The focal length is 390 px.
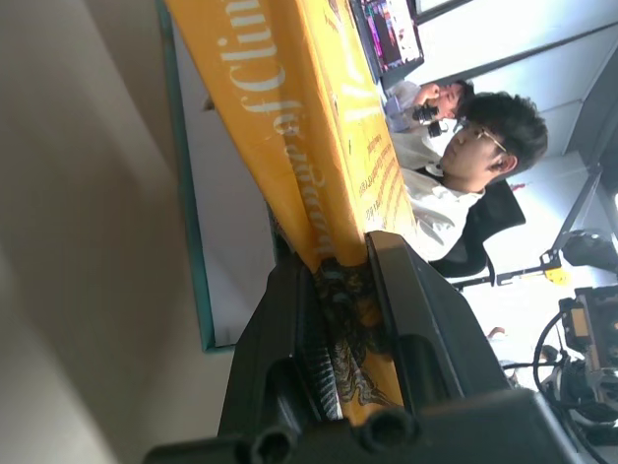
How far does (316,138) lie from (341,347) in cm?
4.5

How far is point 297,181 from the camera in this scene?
0.07m

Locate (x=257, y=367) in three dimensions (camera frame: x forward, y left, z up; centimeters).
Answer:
(6.5, 0.9, -2.3)

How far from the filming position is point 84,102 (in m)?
0.12

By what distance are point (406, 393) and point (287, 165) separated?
0.04 metres

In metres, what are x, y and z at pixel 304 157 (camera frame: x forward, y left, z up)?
(0.070, 0.001, 0.014)

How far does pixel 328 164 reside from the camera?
0.231 feet

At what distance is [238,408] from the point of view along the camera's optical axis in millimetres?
61

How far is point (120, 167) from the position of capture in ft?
0.41

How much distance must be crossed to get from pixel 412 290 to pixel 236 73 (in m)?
0.05

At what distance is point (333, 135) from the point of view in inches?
2.71

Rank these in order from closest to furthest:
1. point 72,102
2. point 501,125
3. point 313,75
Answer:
point 313,75
point 72,102
point 501,125

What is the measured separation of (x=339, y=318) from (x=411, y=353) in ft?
0.07

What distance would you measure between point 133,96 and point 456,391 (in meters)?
0.14

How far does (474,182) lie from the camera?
1021 millimetres

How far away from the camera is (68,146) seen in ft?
0.36

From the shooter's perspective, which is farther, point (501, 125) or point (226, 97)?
point (501, 125)

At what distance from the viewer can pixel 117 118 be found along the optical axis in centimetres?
13.1

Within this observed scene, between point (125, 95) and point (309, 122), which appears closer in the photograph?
point (309, 122)

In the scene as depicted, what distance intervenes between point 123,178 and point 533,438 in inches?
4.97

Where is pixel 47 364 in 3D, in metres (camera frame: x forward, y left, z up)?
(0.091, 0.062, -0.032)

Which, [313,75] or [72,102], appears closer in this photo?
[313,75]

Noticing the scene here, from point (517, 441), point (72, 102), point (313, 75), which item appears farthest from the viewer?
point (72, 102)
